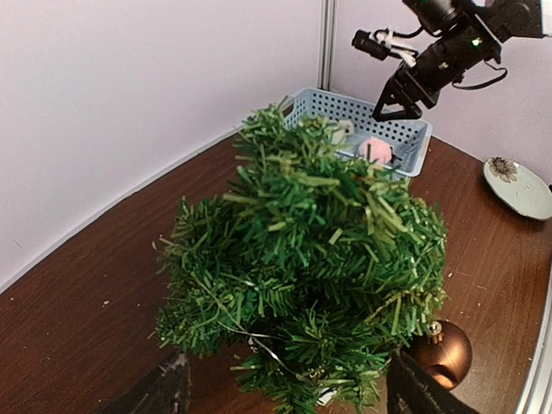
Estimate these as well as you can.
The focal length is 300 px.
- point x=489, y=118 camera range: 56 centimetres
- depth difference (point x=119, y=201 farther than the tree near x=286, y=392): 35 centimetres
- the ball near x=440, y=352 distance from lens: 14 centimetres
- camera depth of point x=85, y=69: 37 centimetres
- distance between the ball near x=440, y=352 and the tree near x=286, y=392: 10 centimetres
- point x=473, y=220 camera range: 45 centimetres
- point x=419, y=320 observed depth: 13 centimetres
